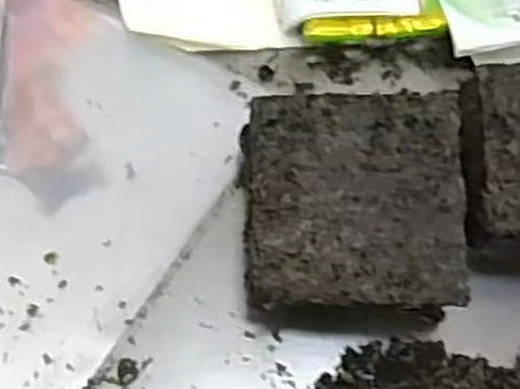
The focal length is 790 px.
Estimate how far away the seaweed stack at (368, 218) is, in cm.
72.0
